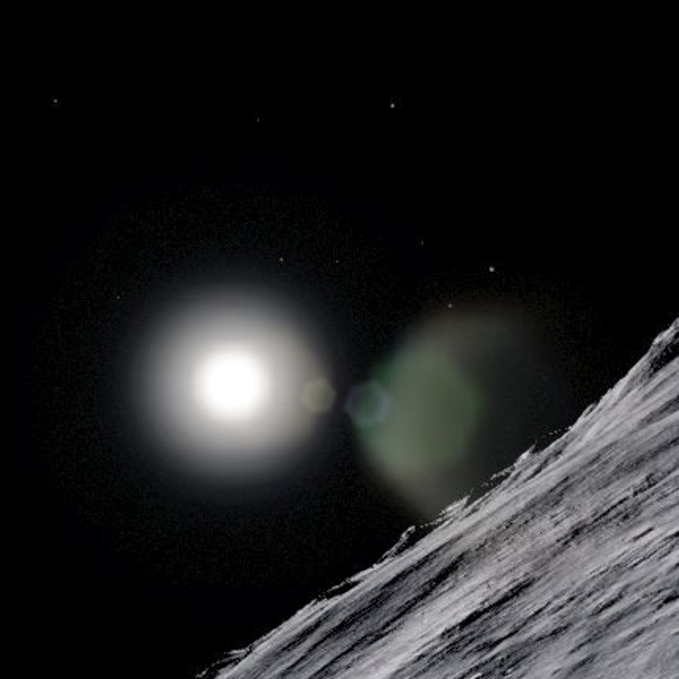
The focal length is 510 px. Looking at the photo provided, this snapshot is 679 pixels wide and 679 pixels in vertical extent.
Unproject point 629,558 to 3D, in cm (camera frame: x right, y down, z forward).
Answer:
(1210, 926, 2000)

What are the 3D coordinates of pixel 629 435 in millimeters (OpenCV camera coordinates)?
(34257, 11819, 58511)

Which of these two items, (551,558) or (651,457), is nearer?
(551,558)

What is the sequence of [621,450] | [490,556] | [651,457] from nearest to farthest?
[651,457] → [490,556] → [621,450]

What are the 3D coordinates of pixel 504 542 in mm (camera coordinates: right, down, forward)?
(14440, 18013, 42043)

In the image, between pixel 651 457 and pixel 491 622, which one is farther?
pixel 651 457

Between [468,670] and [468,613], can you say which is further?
[468,613]

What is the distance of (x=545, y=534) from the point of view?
115 feet

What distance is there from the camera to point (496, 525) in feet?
170

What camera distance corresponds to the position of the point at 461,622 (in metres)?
27.2

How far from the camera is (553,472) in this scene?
2797 inches

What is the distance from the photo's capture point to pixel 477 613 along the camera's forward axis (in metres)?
27.0

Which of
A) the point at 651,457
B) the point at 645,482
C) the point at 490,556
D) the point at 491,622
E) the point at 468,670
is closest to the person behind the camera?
the point at 468,670

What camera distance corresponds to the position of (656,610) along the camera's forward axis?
13976 mm

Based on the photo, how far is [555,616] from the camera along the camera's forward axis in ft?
61.9

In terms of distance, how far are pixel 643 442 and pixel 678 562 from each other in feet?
101

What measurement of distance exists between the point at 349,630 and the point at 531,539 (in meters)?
24.2

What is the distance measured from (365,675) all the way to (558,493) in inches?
1037

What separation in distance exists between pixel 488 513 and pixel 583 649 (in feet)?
182

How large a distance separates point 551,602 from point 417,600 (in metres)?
25.1

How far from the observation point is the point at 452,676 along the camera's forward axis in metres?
19.4

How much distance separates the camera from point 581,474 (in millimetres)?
47958

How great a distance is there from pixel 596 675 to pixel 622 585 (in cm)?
636
